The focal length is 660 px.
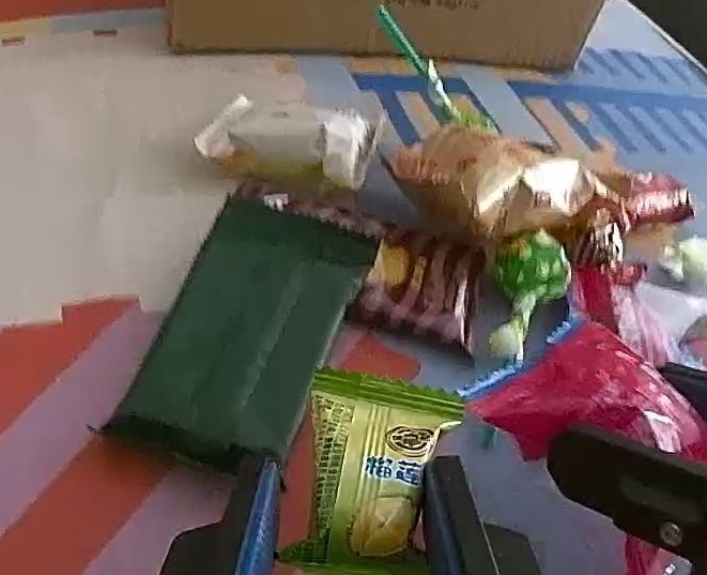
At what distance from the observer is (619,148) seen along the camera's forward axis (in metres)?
0.31

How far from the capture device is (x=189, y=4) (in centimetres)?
27.6

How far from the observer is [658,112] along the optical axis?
35.2 cm

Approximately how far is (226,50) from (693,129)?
0.27 m

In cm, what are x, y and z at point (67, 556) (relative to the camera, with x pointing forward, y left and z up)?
(13.9, 6.9, -6.4)

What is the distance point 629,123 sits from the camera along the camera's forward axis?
1.099ft

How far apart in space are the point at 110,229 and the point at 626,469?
0.576 ft

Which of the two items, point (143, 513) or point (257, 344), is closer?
point (143, 513)

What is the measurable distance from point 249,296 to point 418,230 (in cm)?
6.7

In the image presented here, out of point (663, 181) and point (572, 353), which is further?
point (663, 181)

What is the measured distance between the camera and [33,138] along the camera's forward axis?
24.1 cm

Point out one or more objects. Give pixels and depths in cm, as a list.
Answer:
- dark green wrapper (251,332): 17.8 cm
- yellow-green snack packet (374,493): 11.5 cm

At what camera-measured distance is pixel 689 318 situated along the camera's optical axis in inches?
8.29

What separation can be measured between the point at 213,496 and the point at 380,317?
7.5cm

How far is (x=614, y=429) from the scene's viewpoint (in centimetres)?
14.2

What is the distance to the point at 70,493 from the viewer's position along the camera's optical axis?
0.15m

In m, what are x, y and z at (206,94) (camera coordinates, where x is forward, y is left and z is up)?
(0.277, 0.065, 0.085)

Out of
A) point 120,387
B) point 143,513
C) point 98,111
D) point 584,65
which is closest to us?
point 143,513
